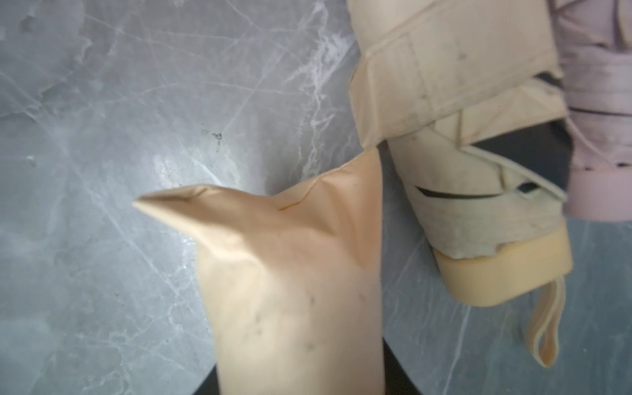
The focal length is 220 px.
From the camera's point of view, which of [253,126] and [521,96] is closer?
[521,96]

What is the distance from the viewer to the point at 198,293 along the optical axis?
11.0cm

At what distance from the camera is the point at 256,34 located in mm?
104

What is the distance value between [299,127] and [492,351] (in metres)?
0.160

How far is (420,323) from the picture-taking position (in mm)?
121

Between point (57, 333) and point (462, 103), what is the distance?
197 millimetres

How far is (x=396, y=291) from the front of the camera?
119 mm

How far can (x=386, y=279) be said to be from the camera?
0.387ft

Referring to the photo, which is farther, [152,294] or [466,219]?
[152,294]

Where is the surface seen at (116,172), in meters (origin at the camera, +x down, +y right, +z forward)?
(-0.010, -0.090, 0.103)

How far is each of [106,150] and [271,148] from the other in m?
0.075

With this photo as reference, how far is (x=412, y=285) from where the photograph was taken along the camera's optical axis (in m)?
0.119

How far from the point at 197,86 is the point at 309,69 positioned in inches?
2.10

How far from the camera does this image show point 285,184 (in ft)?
0.359

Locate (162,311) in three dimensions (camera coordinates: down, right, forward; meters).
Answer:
(0.054, -0.073, 0.109)

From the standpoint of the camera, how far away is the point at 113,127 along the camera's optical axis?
101mm

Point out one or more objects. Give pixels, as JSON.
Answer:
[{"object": "smooth cream fabric sleeve", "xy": [290, 274]}]
